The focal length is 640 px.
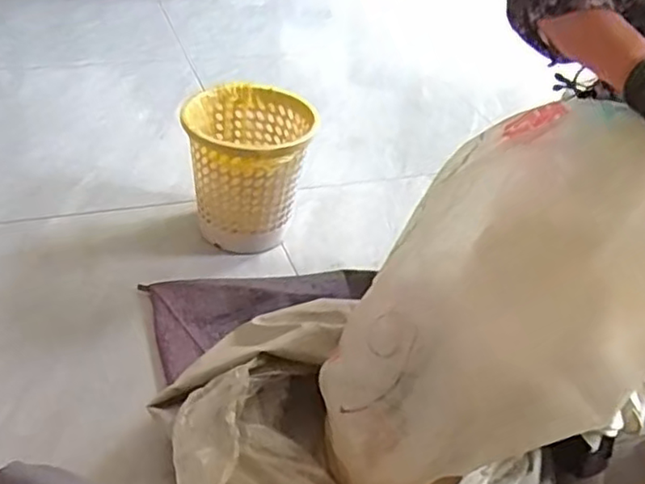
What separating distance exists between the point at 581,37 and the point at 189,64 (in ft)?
4.608

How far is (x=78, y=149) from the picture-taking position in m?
1.545

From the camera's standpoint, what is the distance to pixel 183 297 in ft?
3.854

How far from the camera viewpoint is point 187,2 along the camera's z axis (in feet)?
8.372

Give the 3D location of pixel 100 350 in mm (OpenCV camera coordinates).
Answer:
(-353, 172, 1000)

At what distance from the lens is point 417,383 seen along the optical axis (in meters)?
0.767

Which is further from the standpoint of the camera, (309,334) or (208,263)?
(208,263)

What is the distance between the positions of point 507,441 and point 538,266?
0.188 meters

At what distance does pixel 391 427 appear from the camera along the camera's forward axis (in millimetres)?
780

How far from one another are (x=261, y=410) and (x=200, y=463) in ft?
0.534

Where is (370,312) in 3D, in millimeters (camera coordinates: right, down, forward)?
(60, 90, 833)

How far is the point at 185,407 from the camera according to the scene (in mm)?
874

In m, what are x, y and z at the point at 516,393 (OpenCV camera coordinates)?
(0.199, 0.157, 0.689)

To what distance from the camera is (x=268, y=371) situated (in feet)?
3.054

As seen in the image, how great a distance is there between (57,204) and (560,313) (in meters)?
1.085

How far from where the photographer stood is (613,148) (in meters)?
0.722

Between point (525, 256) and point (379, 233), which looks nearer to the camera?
point (525, 256)

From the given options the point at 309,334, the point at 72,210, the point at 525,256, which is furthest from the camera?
the point at 72,210

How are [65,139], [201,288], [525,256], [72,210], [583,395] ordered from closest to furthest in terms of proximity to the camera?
[583,395], [525,256], [201,288], [72,210], [65,139]

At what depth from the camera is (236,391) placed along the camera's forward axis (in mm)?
876

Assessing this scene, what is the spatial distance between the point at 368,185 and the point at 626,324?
1039mm

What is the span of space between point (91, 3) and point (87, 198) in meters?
1.052

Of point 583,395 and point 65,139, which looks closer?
point 583,395
